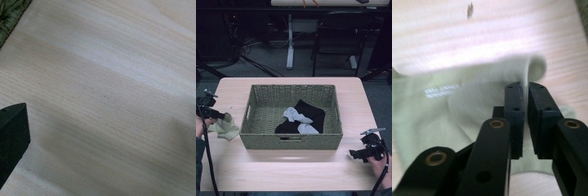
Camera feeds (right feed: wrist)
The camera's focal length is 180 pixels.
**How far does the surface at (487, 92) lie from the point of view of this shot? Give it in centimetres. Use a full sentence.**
The camera's distance to the surface at (487, 92) comes out to 16.3 centimetres.

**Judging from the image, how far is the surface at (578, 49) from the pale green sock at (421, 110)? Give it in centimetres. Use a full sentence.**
The surface at (578, 49) and the pale green sock at (421, 110) are 17.2 centimetres apart.

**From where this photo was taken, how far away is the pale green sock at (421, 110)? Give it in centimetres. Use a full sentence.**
The scene depth at the pale green sock at (421, 110) is 17.1 centimetres.

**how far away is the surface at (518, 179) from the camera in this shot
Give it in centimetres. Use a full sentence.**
Seen from the camera, the surface at (518, 179) lies at a depth of 16.9 centimetres.

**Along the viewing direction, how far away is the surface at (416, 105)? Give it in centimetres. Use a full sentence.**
The surface at (416, 105) appears at a camera distance of 17.1 centimetres.

